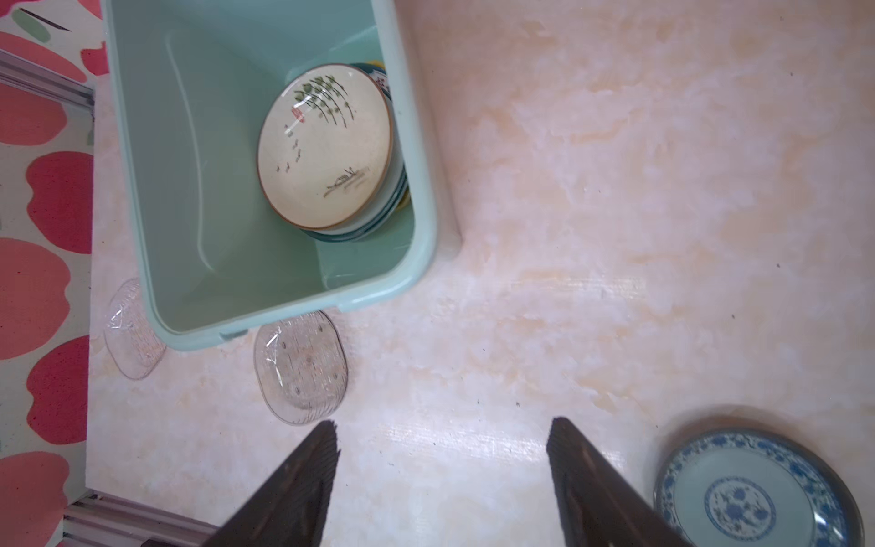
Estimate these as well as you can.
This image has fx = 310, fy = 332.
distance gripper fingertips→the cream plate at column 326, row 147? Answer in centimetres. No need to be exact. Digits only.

36

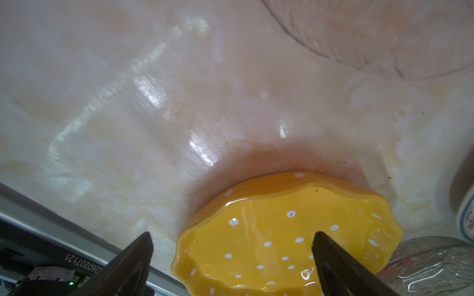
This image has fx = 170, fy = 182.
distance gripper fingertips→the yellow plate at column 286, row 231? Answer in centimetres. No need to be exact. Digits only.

8

